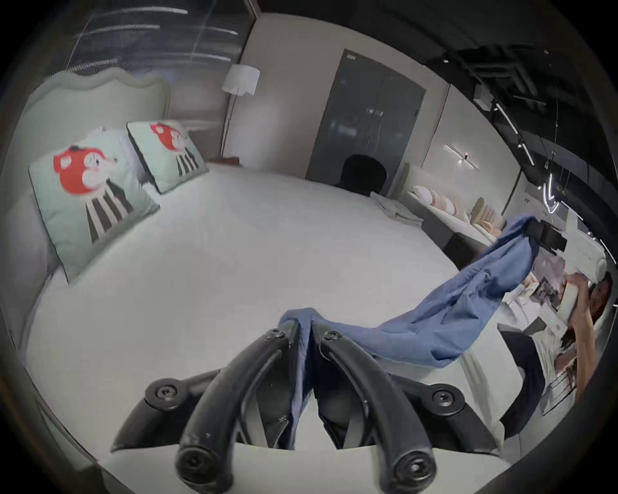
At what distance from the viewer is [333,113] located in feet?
7.086

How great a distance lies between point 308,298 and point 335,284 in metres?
0.094

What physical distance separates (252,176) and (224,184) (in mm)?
248

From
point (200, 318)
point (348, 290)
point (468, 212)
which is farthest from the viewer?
point (468, 212)

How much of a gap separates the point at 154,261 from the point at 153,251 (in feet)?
0.140

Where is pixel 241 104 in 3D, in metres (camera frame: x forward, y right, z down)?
(1.949, -0.951, -1.998)

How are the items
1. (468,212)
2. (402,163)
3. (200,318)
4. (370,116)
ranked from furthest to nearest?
(468,212), (402,163), (370,116), (200,318)

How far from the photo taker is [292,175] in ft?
8.770

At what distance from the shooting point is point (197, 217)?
533mm

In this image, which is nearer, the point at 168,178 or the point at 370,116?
the point at 168,178

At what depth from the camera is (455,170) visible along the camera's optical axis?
2621mm

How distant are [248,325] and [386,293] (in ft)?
1.225

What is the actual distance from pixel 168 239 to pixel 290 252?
1.183 feet

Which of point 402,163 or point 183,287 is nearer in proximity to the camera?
point 183,287

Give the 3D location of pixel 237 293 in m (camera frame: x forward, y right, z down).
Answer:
(0.358, -0.151, 0.098)

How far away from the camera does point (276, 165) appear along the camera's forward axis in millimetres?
2551

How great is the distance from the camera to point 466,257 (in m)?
1.399

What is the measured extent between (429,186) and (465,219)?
101.1 centimetres

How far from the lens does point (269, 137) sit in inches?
90.00

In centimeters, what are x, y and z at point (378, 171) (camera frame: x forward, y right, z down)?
(181.8, 75.3, -82.8)

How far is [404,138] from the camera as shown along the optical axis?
7.803ft

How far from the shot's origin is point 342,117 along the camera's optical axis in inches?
86.68

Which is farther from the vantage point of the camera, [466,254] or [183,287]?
[466,254]
